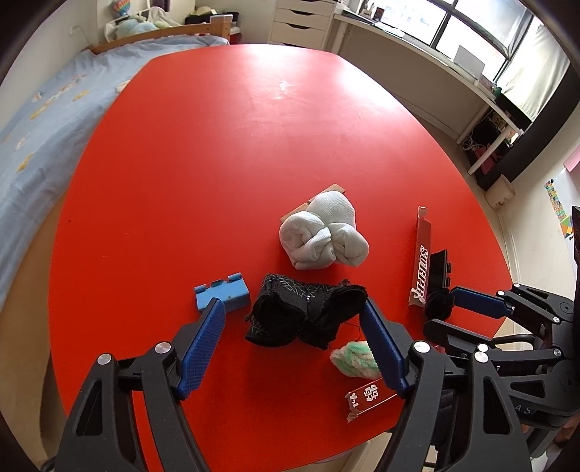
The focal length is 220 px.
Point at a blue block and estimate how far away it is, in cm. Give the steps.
Pixel: (223, 292)
Edge pixels: (216, 280), (227, 312)
Apparent size = sqrt((227 - 216)^2 + (312 - 280)^2) = 34 px
Actual size ≈ 2.1 cm
Distance from the camera = focal length * actual size / apparent size = 220 * 2.1 / 34 = 13.6 cm
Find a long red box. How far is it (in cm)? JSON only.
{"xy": [422, 265], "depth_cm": 15.8}
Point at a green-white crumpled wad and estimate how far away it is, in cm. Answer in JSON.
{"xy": [353, 358], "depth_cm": 11.8}
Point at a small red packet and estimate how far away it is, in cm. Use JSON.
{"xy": [368, 398], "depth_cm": 10.6}
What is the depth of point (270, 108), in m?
0.242
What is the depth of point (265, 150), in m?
0.202
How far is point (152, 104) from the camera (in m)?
0.218
